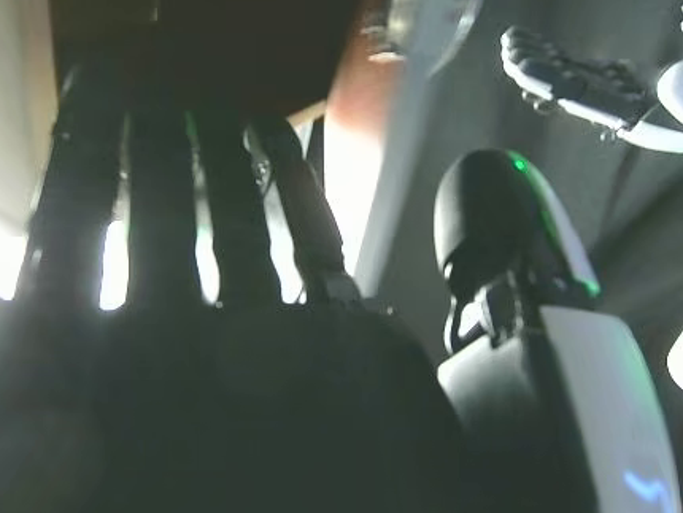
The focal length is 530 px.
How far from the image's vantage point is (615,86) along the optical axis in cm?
39.2

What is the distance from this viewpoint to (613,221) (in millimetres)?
911

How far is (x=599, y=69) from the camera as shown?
1.309ft

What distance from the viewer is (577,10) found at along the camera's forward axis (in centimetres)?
75.3

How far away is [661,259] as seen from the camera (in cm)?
91.9

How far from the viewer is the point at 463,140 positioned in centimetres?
92.0
